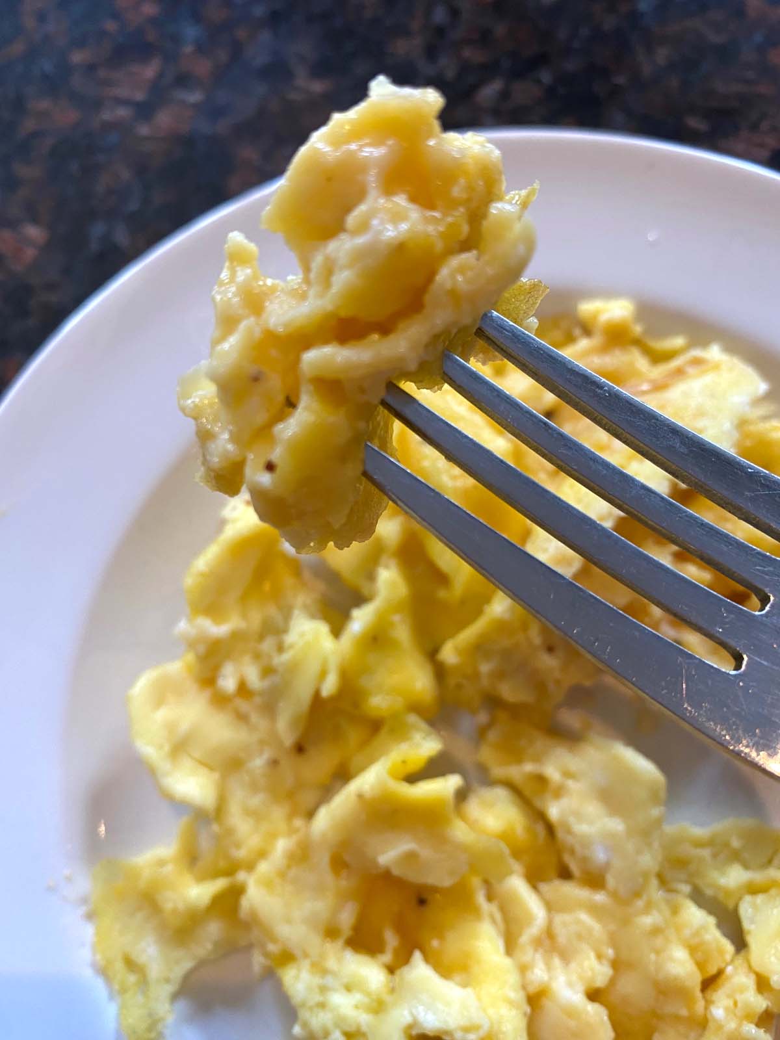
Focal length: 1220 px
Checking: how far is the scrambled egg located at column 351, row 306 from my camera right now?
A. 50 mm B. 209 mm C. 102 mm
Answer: C. 102 mm
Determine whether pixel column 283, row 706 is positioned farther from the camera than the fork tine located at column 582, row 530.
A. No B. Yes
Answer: B. Yes
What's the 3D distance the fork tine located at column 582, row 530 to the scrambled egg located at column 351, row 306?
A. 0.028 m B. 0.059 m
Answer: A. 0.028 m
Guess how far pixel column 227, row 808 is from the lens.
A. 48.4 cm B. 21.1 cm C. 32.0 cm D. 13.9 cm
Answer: D. 13.9 cm
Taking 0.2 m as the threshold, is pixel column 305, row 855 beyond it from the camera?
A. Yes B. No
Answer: B. No
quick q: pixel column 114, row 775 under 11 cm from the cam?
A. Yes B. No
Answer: B. No
